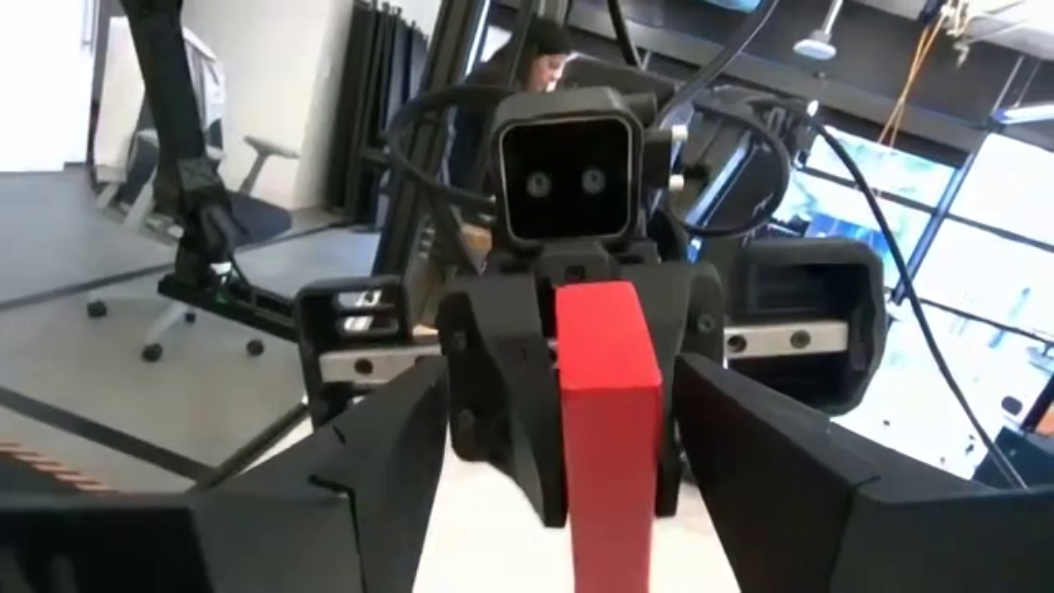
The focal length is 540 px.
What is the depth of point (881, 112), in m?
3.735
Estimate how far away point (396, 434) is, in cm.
7.2
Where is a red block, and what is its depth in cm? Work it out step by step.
Position in the image: (610, 368)
Endpoints: (565, 441), (659, 434)
Size in the image = √((659 - 565)² + (441 - 434)²) = 94 px
Actual size ≈ 1.6 cm
Distance from the camera = focal length · actual size / size in the image = 540 · 1.6 / 94 = 9.2 cm
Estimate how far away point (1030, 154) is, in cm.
366.7
